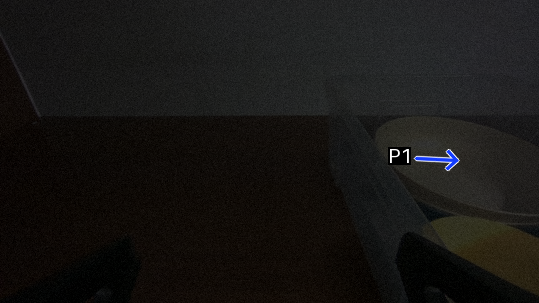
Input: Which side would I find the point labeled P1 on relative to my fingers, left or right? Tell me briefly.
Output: Right!
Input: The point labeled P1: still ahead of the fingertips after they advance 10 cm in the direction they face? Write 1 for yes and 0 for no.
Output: 1
